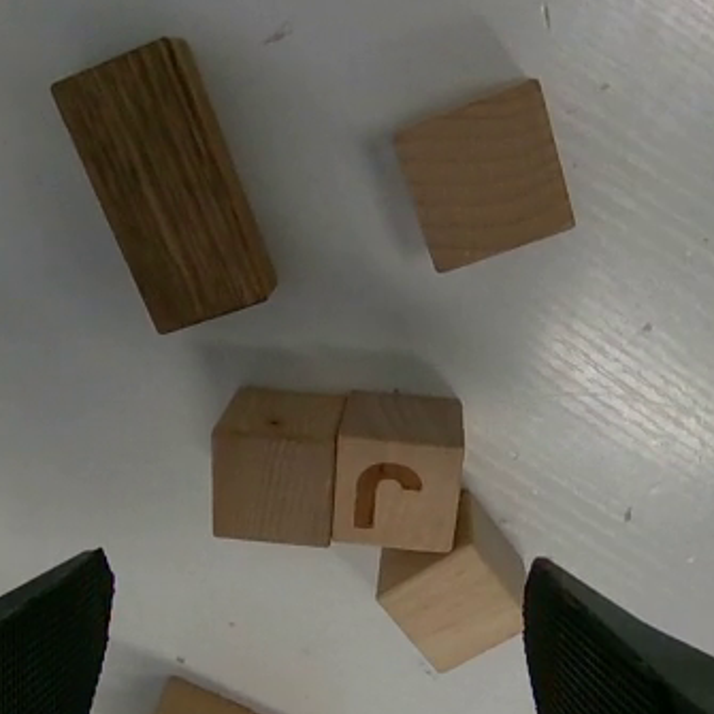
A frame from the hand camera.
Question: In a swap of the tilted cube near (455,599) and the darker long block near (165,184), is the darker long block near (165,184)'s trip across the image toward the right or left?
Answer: right

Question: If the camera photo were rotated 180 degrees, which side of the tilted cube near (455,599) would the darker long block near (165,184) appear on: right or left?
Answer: right

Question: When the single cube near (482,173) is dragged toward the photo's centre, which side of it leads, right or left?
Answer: left

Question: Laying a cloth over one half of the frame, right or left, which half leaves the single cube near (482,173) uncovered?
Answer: left

